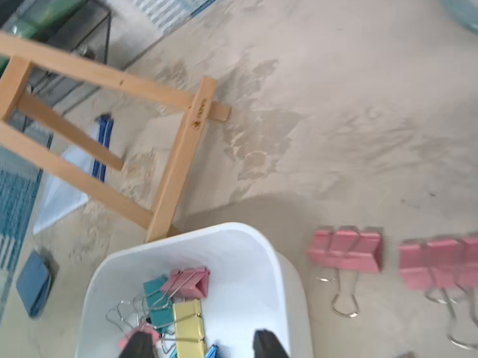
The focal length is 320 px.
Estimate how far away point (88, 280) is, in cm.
49.5
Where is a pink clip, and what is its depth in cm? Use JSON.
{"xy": [461, 261], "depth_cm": 19.8}
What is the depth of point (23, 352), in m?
0.548
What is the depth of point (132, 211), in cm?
36.0
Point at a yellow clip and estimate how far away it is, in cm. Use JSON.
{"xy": [189, 323], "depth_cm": 31.9}
